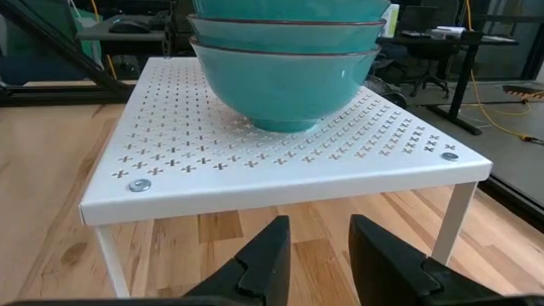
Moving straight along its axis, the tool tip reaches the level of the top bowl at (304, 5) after 7.5 cm.
